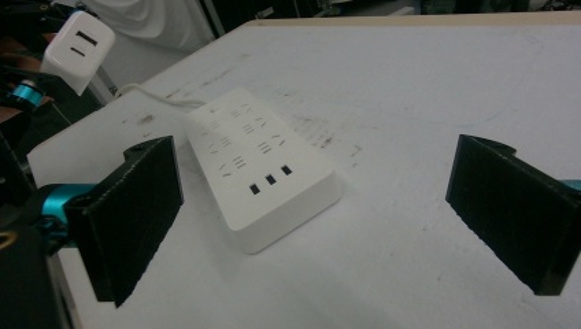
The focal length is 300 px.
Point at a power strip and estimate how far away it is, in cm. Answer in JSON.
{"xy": [265, 167], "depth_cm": 23.9}
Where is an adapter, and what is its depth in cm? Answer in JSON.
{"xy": [78, 47], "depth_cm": 19.9}
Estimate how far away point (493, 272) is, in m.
0.16
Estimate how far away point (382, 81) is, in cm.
34.0
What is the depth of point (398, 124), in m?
0.28
